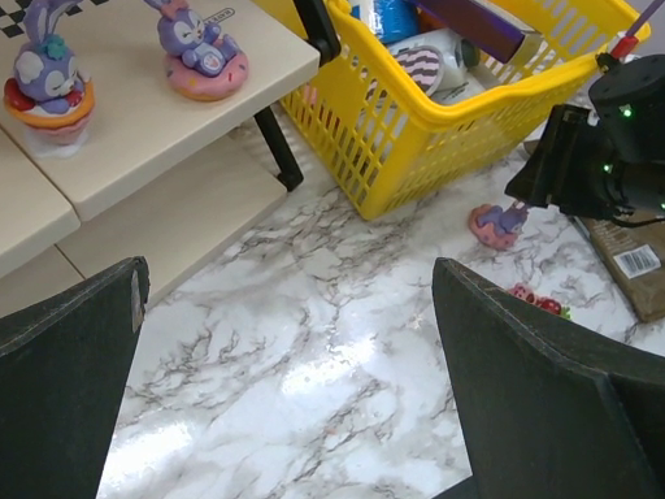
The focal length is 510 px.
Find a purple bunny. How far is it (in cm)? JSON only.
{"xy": [44, 70], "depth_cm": 27.6}
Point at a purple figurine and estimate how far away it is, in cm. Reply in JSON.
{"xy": [498, 226], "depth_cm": 61.1}
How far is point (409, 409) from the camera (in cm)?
51.3
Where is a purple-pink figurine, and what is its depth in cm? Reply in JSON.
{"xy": [207, 66], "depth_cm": 35.4}
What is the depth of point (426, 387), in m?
0.528
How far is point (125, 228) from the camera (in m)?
0.536
